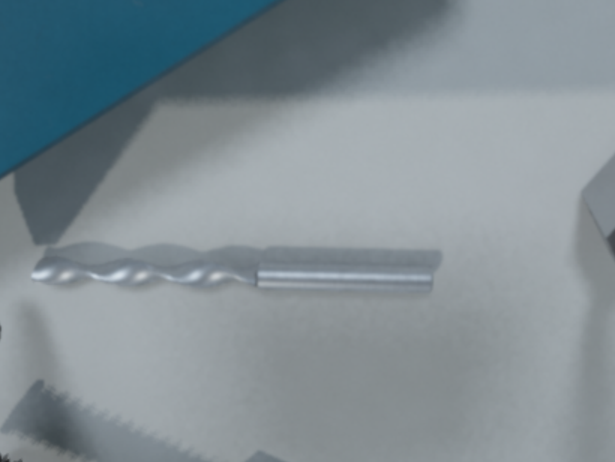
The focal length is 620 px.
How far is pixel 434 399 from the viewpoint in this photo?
14.2 centimetres

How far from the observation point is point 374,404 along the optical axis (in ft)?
0.472

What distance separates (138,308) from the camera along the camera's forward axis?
0.423ft

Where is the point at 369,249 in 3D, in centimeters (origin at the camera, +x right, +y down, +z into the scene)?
(1.2, 0.4, 11.7)

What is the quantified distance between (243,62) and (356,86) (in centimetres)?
1.8

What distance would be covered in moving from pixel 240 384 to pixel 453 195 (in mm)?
66

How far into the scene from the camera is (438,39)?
0.091 metres

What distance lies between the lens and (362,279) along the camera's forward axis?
0.115m

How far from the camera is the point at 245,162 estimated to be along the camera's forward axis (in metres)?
0.107

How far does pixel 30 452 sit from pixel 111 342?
4.7 cm

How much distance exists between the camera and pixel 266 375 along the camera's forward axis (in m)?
0.140

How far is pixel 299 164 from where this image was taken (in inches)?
4.18

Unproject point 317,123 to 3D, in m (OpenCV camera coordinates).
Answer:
(0.002, -0.018, 0.101)

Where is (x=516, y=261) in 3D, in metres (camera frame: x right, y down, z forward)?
(0.040, 0.006, 0.116)

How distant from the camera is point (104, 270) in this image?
0.388ft
